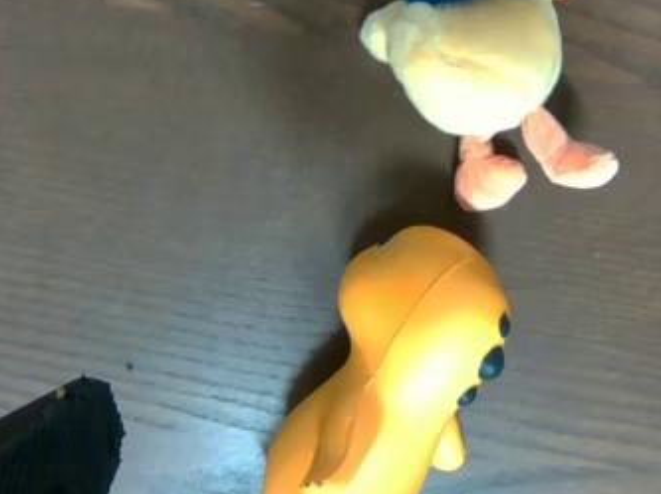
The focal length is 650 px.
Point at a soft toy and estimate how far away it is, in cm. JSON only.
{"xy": [463, 36], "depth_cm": 23.5}
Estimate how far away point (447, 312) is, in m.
0.228
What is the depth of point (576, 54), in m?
0.304
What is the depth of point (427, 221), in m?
0.294
